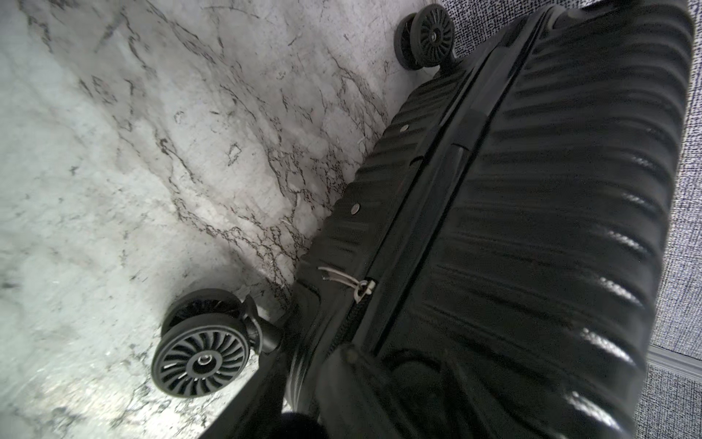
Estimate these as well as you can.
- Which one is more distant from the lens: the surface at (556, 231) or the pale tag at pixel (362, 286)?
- the pale tag at pixel (362, 286)
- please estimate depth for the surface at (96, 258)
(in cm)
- about 14.8cm
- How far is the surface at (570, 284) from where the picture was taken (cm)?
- about 8.9cm
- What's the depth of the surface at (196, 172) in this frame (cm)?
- about 17.5cm
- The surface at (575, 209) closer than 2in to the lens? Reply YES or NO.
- NO
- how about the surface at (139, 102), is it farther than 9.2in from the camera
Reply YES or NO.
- NO
